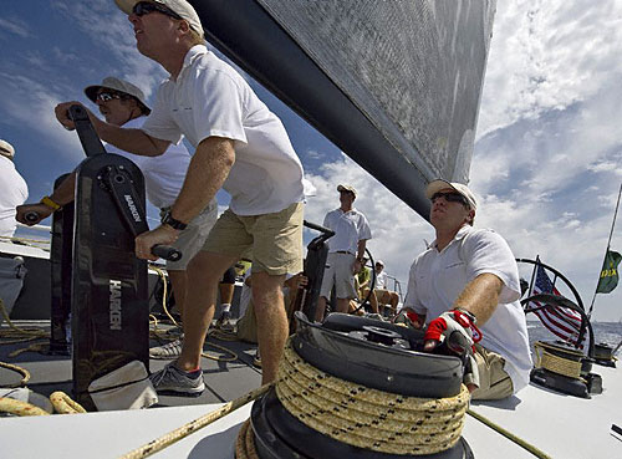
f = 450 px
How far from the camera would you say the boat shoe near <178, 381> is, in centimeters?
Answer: 170.4 cm.
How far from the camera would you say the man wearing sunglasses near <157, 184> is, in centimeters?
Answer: 239.0 cm.
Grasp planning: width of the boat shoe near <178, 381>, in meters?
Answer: 0.091 m.
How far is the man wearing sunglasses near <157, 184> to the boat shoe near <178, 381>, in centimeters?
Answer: 111.4 cm.
